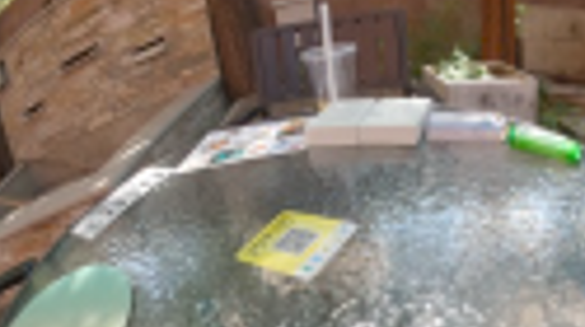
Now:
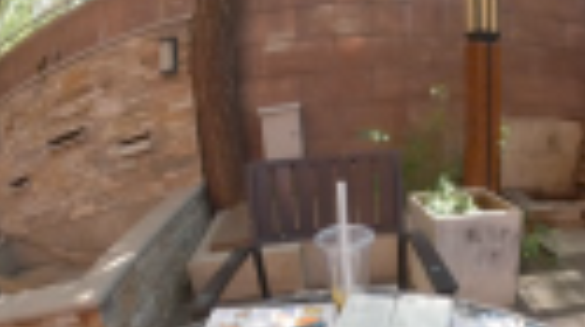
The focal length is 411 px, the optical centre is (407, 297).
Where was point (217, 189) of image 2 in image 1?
[233, 79]
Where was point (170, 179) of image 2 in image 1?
[186, 77]
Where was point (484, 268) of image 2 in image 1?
hidden
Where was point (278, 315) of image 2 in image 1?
[265, 128]
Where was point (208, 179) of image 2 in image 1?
[224, 71]
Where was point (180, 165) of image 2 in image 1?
[195, 63]
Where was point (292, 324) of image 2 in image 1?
[276, 131]
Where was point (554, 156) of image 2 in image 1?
[577, 43]
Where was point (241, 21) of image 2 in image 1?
out of view
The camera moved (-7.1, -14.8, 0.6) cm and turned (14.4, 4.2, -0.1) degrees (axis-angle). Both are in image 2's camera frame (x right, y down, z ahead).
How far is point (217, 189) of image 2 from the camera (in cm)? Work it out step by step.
Match in image 1: (233, 79)
Lens distortion: too large to triangulate
Depth by eye ≈ 286.3 cm
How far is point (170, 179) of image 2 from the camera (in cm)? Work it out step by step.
Match in image 1: (186, 77)
Lens distortion: too large to triangulate
Depth by eye ≈ 276.9 cm
